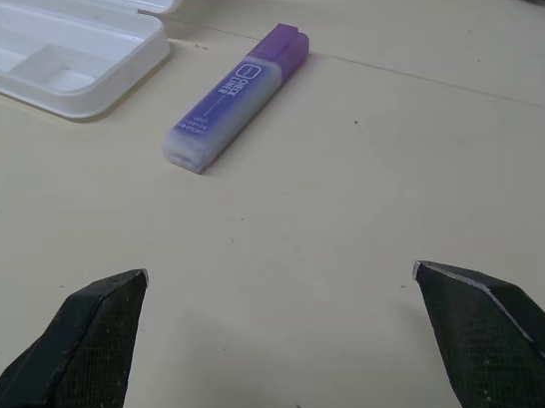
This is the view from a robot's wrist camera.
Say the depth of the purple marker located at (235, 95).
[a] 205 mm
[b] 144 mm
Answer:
a
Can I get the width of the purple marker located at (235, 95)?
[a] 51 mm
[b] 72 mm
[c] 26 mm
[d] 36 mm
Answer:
c
